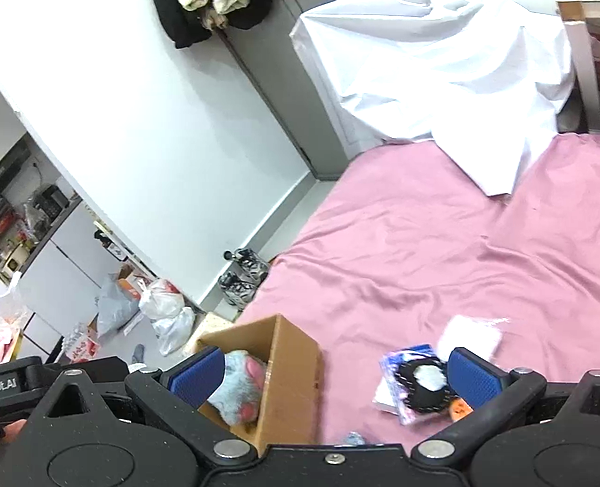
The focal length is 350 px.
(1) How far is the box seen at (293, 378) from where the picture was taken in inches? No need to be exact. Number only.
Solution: 14
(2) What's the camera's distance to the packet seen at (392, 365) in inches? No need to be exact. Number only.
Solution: 12
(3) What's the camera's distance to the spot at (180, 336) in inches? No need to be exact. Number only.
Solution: 57
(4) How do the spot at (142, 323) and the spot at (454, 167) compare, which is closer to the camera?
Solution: spot at (454, 167)
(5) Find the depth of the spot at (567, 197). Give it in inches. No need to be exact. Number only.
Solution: 14
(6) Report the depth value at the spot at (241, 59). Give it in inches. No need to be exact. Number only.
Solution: 58
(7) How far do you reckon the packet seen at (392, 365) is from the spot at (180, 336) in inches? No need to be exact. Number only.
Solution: 53
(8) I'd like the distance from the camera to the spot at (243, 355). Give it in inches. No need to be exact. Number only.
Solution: 17
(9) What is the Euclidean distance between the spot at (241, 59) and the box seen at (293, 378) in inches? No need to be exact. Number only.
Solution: 61
